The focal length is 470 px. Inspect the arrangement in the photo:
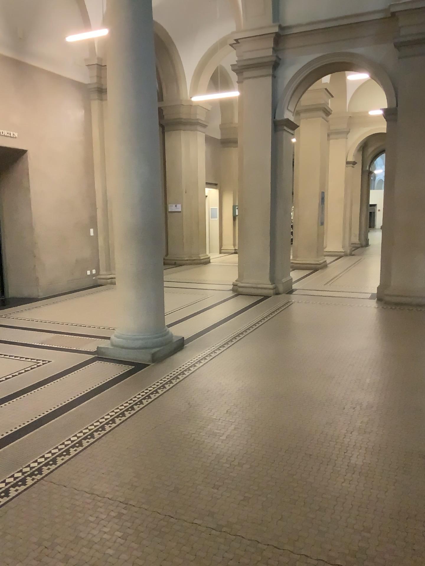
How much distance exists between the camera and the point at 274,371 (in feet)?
14.8

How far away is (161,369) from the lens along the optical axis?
4.68m

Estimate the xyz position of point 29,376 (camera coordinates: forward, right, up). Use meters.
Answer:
(4.42, -1.72, -0.93)

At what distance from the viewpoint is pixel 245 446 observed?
310 centimetres

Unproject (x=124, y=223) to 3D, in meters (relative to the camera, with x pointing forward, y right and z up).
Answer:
(4.93, -0.92, 0.56)

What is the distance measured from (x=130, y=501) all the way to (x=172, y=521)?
291mm

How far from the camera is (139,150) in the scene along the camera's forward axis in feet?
16.3

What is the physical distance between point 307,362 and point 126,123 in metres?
3.09

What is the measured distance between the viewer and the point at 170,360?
4934 mm

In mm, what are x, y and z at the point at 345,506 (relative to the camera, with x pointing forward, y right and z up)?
(2477, 705, -1211)

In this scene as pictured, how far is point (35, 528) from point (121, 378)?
212cm

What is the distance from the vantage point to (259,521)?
2.36 meters

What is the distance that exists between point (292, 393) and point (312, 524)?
1.66 m

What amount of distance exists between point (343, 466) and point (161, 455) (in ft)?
3.70

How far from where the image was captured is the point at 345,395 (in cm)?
390

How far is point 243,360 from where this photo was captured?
4.88 m

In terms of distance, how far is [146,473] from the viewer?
110 inches

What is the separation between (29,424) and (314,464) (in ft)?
6.72
